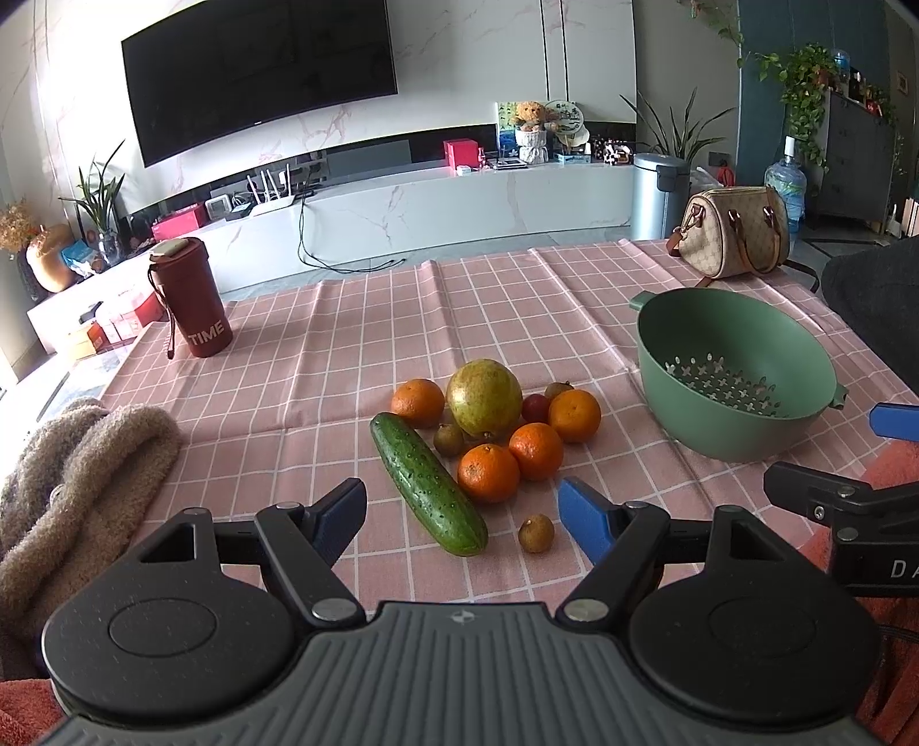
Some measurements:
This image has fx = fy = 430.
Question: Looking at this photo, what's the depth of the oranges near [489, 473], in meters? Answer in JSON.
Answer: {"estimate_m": 0.289}

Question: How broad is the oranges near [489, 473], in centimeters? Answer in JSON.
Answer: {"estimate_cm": 4.4}

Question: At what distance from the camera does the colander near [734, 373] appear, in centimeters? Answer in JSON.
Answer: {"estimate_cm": 38.6}

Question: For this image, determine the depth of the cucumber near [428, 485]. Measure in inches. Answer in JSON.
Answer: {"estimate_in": 11.2}

